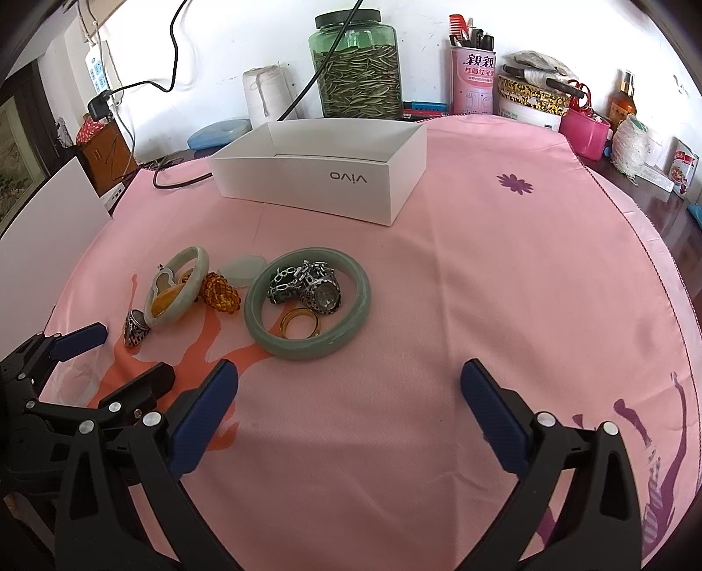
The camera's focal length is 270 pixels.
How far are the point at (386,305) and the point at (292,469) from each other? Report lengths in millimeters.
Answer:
94 millimeters.
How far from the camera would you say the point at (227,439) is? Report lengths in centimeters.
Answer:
10.6 centimeters.
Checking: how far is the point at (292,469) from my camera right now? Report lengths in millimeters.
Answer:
96 millimeters.
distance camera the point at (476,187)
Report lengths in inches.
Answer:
7.9 inches.
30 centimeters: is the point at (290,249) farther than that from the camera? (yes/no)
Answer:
No.
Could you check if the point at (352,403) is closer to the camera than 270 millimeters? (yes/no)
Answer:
Yes.
